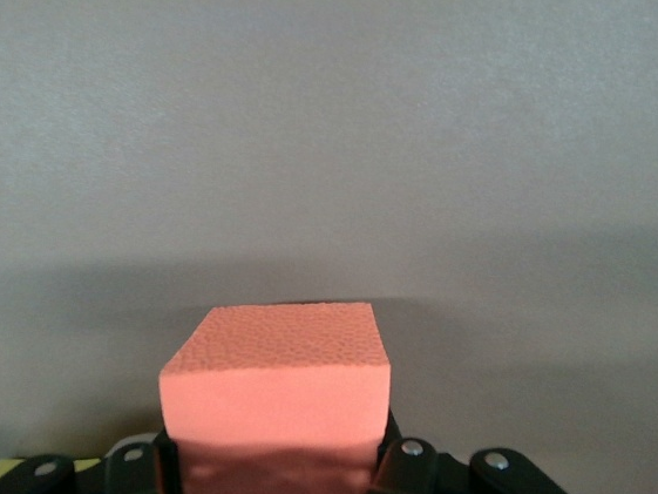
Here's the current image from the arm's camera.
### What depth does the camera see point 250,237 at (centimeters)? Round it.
20 centimeters

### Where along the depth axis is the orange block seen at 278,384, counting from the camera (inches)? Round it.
5 inches

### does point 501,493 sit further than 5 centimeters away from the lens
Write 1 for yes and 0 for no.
1

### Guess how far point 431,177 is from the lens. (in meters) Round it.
0.20 meters

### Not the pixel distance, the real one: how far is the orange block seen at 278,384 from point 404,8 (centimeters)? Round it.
16 centimeters

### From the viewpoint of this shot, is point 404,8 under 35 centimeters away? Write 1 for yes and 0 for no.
1

